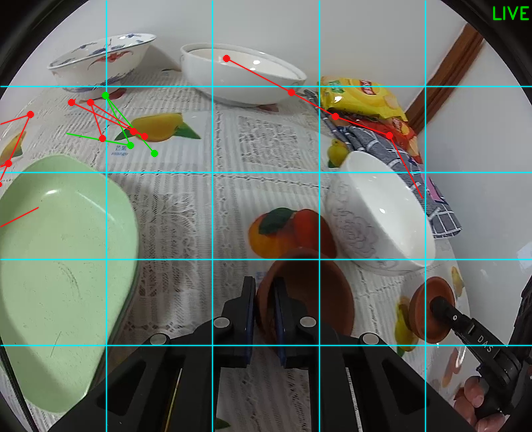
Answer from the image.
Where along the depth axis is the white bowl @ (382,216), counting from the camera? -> 195 millimetres
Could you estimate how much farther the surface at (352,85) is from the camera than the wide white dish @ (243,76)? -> 118 millimetres
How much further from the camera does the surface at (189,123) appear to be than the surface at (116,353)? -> 107 millimetres
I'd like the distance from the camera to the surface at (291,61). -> 315 millimetres
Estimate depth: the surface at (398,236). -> 181 millimetres
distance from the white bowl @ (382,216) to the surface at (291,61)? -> 367 millimetres
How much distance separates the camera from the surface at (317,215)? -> 190 millimetres
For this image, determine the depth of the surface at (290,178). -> 203 millimetres
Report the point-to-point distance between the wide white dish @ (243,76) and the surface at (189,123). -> 82 millimetres
